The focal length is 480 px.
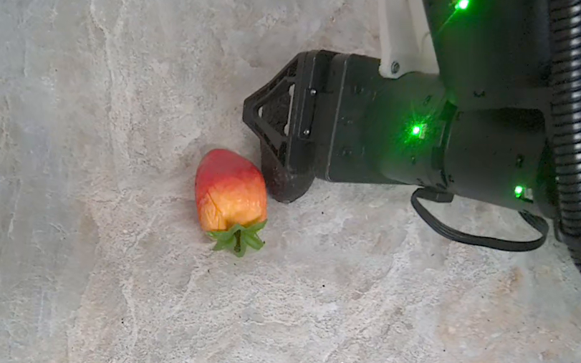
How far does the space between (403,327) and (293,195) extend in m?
0.13

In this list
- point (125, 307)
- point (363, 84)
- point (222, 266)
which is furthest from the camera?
point (222, 266)

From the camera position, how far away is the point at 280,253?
370 millimetres

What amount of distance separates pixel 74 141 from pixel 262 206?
155mm

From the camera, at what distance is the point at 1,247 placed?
0.32 meters

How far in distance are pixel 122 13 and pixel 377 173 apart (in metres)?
0.26

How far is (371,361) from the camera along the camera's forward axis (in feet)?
1.16

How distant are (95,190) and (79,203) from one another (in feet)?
0.05

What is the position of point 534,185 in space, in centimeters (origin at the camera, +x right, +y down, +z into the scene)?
(9.9, 0.4, 22.1)

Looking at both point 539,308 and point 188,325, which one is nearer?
point 188,325

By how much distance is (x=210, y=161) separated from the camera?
14.08 inches

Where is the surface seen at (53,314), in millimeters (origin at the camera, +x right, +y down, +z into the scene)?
(-169, 87, 314)

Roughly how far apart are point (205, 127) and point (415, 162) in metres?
0.18

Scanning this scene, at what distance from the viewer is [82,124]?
375 mm

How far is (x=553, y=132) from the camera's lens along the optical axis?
0.626 ft

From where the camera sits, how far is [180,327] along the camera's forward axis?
0.33 metres

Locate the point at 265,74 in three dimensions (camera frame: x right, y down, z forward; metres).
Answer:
(-0.025, -0.079, 0.428)

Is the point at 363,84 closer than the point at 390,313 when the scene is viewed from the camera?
Yes

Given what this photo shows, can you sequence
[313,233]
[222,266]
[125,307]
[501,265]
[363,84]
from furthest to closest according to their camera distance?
[501,265]
[313,233]
[222,266]
[125,307]
[363,84]

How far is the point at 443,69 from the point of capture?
222mm

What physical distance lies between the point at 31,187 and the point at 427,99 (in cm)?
27.5

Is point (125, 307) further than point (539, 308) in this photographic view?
No

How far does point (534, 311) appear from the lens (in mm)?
400
